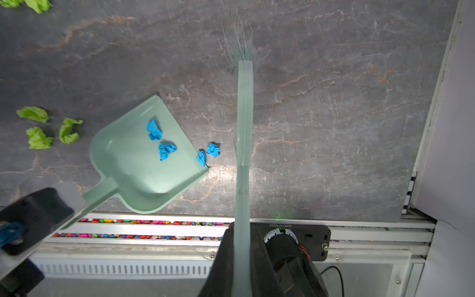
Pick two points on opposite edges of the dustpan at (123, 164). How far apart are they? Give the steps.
Real size ≈ 15.3 cm
Edges: (100, 131), (155, 211)
Size in the image = √((155 - 100)² + (211 - 131)²) = 97 px
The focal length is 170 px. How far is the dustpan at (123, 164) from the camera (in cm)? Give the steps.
Distance = focal length × real size / size in the image = 170 × 15.3 / 97 = 26.8 cm
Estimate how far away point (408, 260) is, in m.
0.349
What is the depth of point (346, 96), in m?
0.282
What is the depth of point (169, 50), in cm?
25.6
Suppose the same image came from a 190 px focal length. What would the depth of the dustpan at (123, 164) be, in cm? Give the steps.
Distance = focal length × real size / size in the image = 190 × 15.3 / 97 = 30.0 cm
